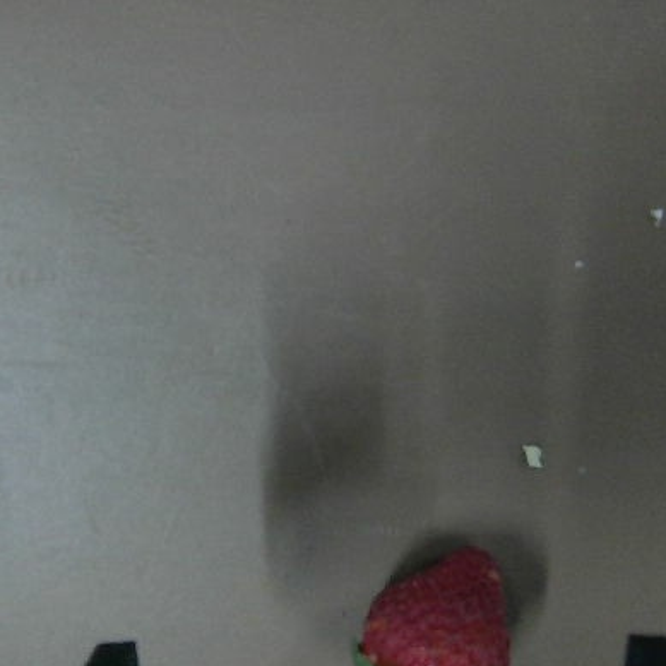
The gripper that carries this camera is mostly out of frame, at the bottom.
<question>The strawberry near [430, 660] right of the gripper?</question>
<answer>Yes</answer>
